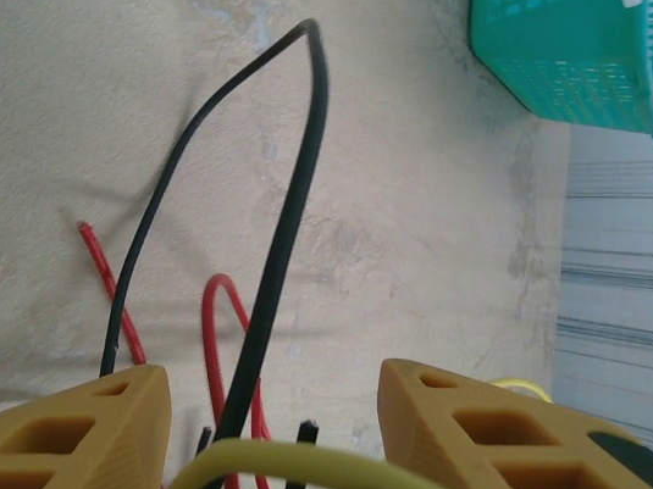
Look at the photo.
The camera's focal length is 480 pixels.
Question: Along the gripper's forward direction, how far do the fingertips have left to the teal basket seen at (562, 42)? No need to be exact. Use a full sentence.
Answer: Measured along the approach axis, the fingertips are short of the teal basket by 0.24 m.

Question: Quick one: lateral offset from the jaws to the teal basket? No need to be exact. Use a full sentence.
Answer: The left-right offset of the teal basket with respect to the end effector is 0.18 m right.

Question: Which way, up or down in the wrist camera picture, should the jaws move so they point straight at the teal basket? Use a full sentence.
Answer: Seen from the hand camera, aiming at the teal basket calls for a shift up.

